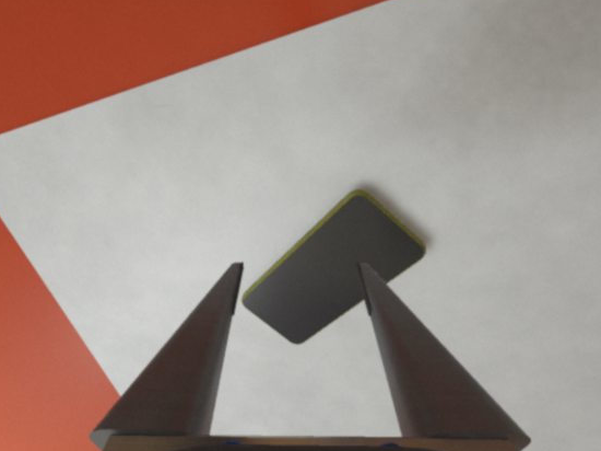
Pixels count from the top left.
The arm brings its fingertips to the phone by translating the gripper 0.027m right, 0.064m down and 0.061m forward.
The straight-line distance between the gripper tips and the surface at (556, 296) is 0.214m.
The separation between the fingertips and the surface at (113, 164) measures 0.191m.
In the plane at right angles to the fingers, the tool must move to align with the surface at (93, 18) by 0.143m left and 0.107m up.
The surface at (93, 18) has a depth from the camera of 0.183m.
